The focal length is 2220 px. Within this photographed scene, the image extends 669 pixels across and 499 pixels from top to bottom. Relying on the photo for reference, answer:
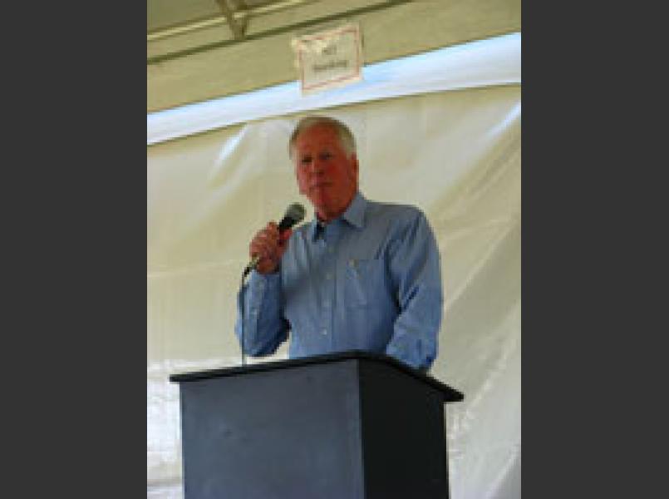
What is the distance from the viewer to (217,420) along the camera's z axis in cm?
484

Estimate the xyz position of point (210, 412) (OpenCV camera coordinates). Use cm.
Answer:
(-27, 36, 486)

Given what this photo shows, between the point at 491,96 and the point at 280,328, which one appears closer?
the point at 280,328

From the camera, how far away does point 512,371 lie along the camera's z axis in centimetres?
731

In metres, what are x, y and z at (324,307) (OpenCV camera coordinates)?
(-0.03, 0.16, 6.29)

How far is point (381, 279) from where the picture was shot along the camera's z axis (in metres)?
6.20

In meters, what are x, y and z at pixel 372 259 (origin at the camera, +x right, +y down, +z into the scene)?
(0.11, 0.03, 6.26)

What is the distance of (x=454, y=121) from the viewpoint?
789 cm

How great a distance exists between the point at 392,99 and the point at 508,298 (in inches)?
41.7

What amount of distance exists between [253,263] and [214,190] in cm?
261

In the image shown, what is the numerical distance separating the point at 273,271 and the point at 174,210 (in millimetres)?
2599

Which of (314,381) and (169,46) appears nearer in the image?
(314,381)

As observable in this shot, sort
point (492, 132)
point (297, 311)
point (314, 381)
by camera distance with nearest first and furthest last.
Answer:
1. point (314, 381)
2. point (297, 311)
3. point (492, 132)

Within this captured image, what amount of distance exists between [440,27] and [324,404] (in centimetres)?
351

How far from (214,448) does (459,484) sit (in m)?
2.67

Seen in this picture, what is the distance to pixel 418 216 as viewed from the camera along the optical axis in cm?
634

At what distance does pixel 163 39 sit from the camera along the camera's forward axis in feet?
29.5

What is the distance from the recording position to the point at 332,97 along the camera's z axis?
326 inches

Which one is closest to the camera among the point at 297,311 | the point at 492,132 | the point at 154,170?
the point at 297,311

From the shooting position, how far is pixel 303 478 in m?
4.56

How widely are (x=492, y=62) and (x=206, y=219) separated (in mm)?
1588

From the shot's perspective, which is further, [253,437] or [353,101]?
[353,101]

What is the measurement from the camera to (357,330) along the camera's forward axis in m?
6.16
